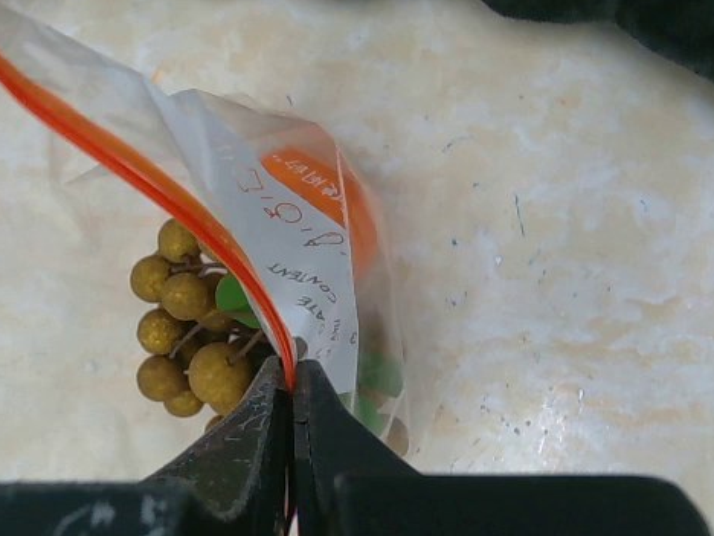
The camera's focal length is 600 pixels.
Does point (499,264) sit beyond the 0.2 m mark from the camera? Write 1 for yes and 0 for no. 1
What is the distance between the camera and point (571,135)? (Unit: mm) 348
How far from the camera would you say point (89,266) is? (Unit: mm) 367
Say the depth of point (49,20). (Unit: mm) 392
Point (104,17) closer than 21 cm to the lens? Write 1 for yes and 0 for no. 0
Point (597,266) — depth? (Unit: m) 0.338
